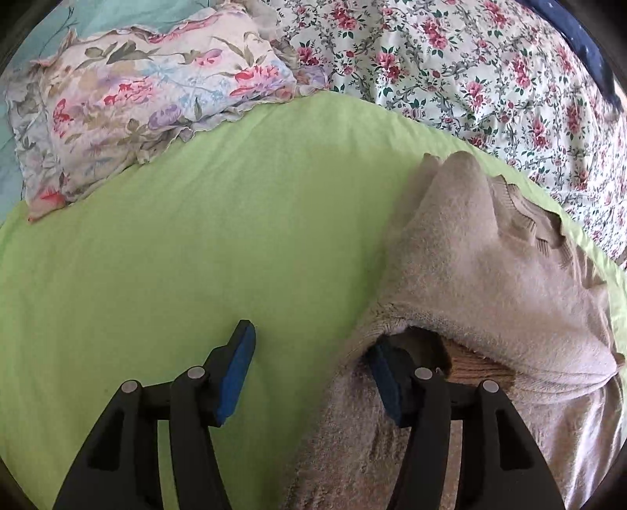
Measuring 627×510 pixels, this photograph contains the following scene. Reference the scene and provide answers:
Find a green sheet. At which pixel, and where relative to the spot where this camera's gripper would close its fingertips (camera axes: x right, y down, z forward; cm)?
(220,235), offset (-5.8, -5.4, 2.1)

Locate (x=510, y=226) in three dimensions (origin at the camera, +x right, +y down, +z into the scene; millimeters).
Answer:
(204, -39, 182)

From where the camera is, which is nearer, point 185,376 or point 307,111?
point 185,376

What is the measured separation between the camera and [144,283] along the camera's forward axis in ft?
0.403

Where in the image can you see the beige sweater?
(489, 283)

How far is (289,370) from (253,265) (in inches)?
2.53

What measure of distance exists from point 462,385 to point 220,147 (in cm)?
26.6

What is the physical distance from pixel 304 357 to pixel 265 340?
21 millimetres

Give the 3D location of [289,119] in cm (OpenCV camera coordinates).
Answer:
(-2.3, -17.1, 25.0)

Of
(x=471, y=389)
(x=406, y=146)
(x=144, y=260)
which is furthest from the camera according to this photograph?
(x=406, y=146)

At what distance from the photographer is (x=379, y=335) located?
0.336ft

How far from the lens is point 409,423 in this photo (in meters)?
0.062

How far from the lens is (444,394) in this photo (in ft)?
0.200

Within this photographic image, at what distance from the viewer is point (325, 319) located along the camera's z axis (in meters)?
0.124

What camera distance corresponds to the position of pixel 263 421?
0.294 ft

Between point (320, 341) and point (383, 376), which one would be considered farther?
point (320, 341)

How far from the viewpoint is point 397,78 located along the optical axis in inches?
10.92

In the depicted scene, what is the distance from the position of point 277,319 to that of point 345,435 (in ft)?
0.218

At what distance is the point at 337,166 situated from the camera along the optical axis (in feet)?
0.682
